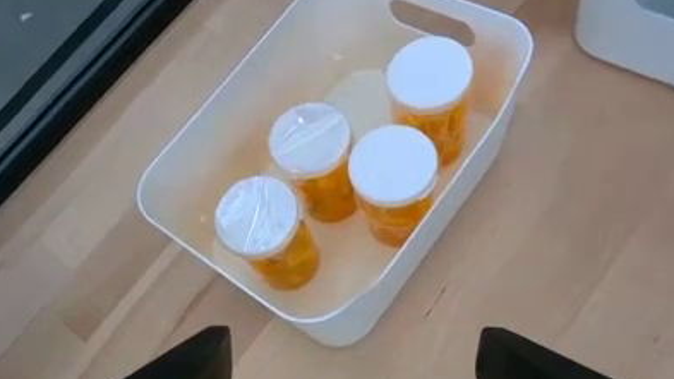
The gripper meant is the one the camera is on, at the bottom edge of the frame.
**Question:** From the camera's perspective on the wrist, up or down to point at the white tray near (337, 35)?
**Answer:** up

